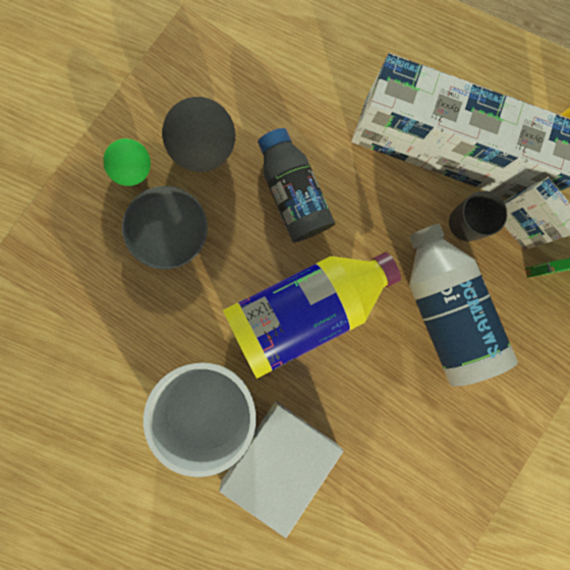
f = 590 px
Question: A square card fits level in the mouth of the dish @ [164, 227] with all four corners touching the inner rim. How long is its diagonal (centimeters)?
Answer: 7.5 cm.

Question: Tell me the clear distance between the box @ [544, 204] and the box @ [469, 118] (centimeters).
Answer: 0.4 cm.

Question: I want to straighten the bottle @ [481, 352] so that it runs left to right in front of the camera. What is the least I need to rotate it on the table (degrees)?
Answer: 68 degrees.

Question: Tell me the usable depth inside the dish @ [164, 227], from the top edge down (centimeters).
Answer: 1.5 cm.

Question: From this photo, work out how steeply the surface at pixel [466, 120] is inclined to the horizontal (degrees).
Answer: 0 degrees.

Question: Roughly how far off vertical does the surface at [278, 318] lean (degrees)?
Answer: 82 degrees.

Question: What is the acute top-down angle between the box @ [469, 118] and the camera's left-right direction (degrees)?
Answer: 19 degrees.

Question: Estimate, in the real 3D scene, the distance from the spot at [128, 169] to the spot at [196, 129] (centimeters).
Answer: 7.4 cm.

